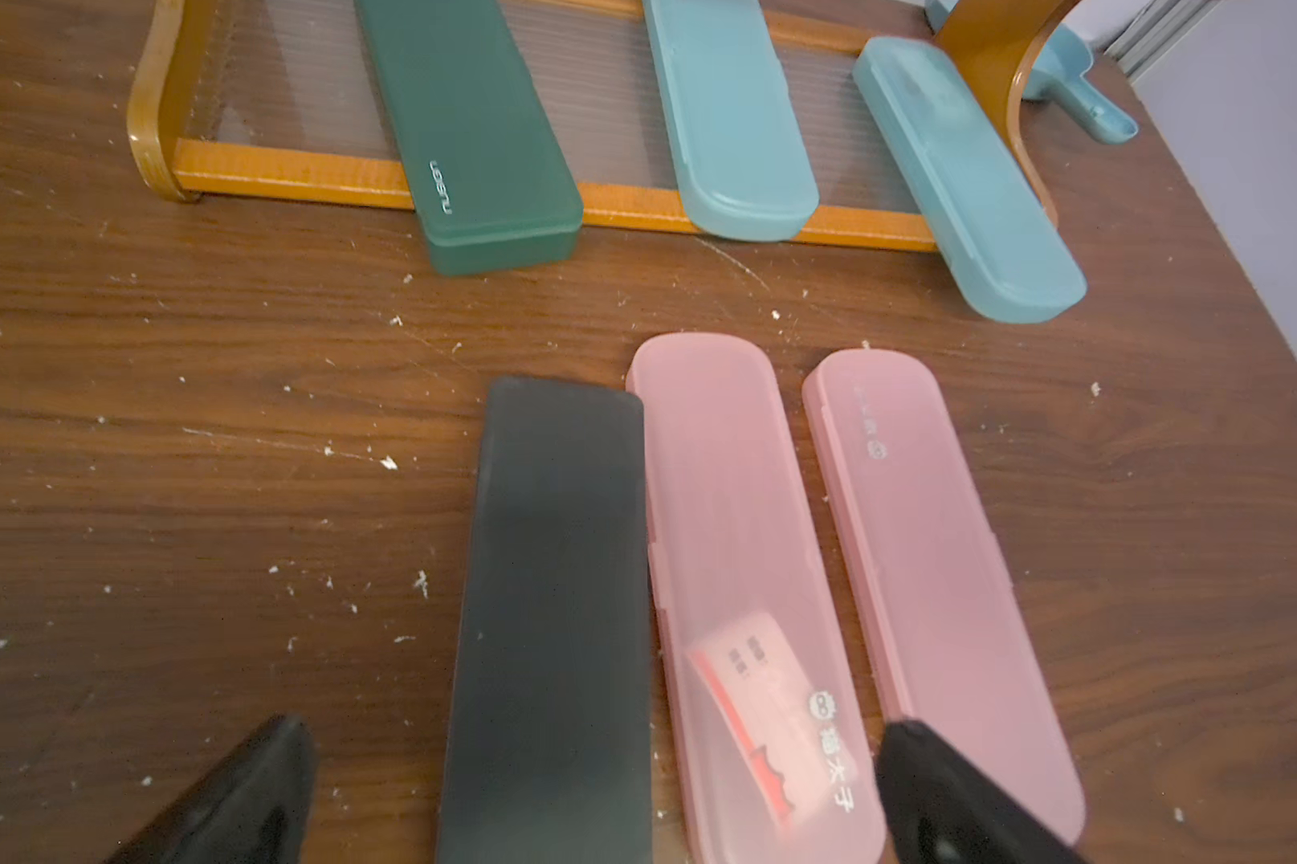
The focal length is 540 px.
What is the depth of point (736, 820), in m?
0.191
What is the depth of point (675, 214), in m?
0.289
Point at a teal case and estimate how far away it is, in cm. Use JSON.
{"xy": [735, 136], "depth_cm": 29.6}
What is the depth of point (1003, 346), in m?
0.348
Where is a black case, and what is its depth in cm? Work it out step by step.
Pixel: (548, 768)
Endpoints: (462, 620), (649, 620)
Span in pixels = 649 - 462 = 187 px
Actual span ≈ 6.7 cm
Depth = focal length × actual span / span in pixels = 540 × 6.7 / 187 = 19.3 cm
